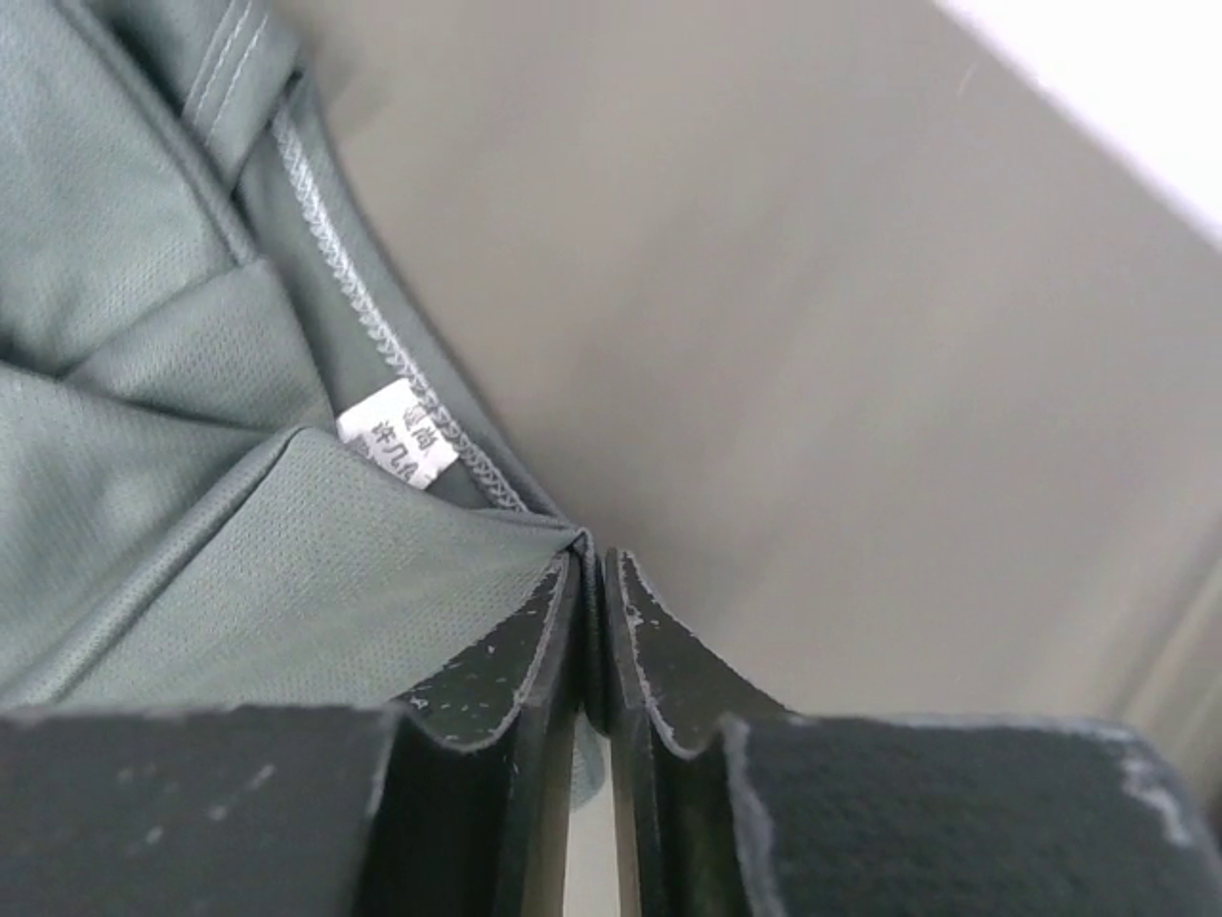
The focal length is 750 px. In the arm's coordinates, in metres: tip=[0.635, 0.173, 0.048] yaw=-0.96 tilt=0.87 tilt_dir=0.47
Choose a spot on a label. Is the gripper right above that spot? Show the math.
Label: pixel (394, 444)
Going straight down, the gripper lands at: (581, 554)
Gap right in the picture ≈ -0.039 m
Gap up in the picture ≈ 0.024 m
Picture right, in the arm's axes = (cos(yaw), sin(yaw)) = (cos(-0.96), sin(-0.96)) = (0.574, -0.819)
Picture up, in the arm's axes = (-sin(yaw), cos(yaw)) = (0.819, 0.574)
Move = gap right × picture right + gap up × picture up = -0.039 × (0.574, -0.819) + 0.024 × (0.819, 0.574) = (-0.003, 0.046) m
Target = tip + move = (0.635, 0.173) + (-0.003, 0.046) = (0.632, 0.219) m
Length of the move = √((-0.003)² + 0.046²) = 0.046 m
Lined up (within 0.02 m)? 0.046 ≥ 0.02, so no
